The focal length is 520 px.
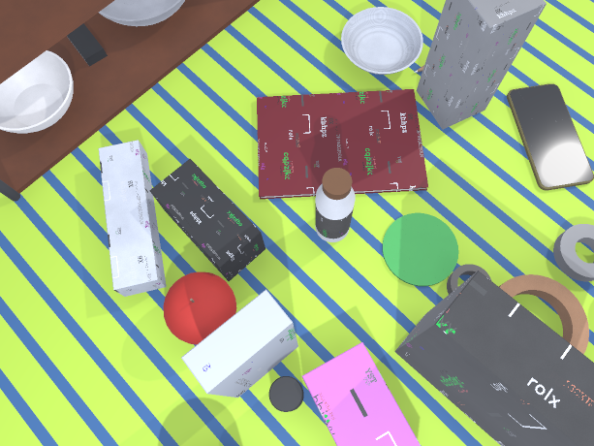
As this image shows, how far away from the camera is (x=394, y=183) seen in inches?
25.72

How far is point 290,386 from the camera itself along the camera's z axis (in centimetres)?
52.5

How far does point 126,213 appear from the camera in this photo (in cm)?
61.8

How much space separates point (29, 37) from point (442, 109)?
1.590 ft

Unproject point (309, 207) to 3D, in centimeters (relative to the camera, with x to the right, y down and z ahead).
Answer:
(1.6, -1.9, 65.6)

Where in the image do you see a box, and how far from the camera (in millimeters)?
[527,384], 381 millimeters

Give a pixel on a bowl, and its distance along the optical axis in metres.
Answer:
(382, 40), 0.733 metres

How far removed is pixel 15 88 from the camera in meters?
0.706

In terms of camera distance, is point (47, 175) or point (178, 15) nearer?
point (47, 175)

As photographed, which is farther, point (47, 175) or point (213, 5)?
point (213, 5)

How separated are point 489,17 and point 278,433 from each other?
48.3 cm

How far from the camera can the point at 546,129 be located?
2.211 ft

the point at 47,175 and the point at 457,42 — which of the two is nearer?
the point at 457,42

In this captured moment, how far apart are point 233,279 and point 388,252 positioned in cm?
19.0

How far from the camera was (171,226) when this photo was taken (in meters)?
0.653

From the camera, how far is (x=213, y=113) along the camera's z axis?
0.705 metres

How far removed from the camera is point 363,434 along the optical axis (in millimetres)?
500

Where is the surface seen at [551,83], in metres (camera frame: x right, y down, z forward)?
(0.348, -0.190, 0.697)

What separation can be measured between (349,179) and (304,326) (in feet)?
0.627

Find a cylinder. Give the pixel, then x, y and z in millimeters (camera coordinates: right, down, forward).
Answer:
(286, 394), at (-10, 171, 523)
